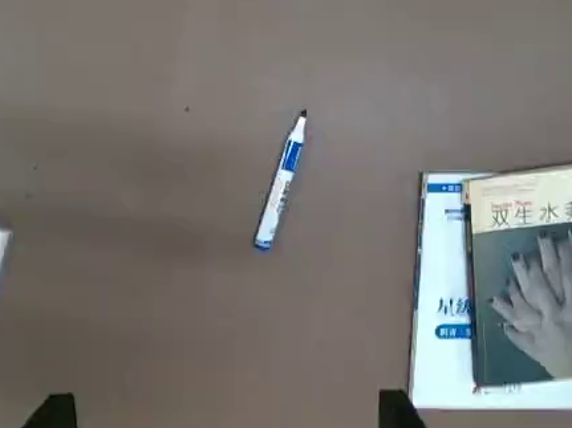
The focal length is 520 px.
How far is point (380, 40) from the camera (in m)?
0.471
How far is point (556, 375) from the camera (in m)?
0.504
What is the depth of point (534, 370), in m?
0.503
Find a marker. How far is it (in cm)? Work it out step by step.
Pixel: (280, 180)
Endpoints: (261, 249), (304, 110)
Span in the image = sqrt((304 - 261)^2 + (249 - 110)^2) = 145 px
Real span ≈ 13.7 cm
Depth = focal length * real span / span in the image = 520 * 13.7 / 145 = 49.1 cm
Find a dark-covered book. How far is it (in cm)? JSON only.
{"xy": [556, 272], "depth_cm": 48.2}
